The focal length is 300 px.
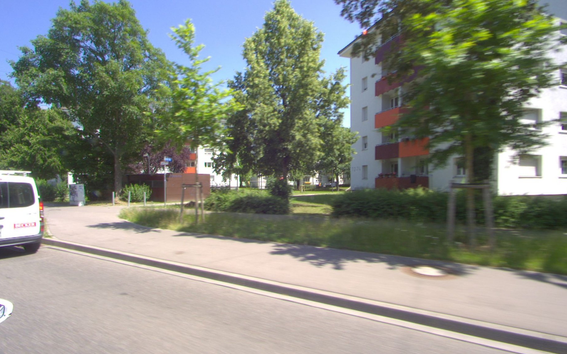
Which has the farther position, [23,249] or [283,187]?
[283,187]

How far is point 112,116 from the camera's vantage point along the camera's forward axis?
2104 centimetres

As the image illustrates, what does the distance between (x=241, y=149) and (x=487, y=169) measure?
1315cm

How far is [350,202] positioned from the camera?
36.8 feet

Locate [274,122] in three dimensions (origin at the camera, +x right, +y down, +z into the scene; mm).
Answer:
(-444, -2543, 14788)

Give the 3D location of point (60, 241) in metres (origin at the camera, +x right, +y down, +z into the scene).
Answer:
(-5.81, 1.61, 7.80)

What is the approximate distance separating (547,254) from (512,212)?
4.08 meters

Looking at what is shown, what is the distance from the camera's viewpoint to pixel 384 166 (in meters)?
26.3

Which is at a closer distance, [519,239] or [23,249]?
[519,239]

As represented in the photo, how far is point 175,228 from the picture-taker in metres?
9.25

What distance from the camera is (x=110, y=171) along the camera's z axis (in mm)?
23032

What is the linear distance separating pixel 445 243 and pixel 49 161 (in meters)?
40.4

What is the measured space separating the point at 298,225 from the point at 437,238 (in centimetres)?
313

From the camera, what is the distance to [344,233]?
6999 millimetres

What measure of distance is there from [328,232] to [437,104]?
3.50 meters

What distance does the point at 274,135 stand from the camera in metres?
16.2

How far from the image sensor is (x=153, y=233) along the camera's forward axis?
339 inches

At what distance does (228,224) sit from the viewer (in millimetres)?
9006

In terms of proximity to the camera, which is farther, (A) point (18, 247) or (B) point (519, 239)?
(A) point (18, 247)

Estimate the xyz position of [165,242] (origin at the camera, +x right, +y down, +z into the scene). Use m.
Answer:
(-2.90, 1.54, 7.39)

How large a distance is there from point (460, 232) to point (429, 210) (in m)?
3.27

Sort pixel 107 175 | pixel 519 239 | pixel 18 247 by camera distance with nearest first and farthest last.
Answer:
pixel 519 239, pixel 18 247, pixel 107 175

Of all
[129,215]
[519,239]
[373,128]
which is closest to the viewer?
[519,239]
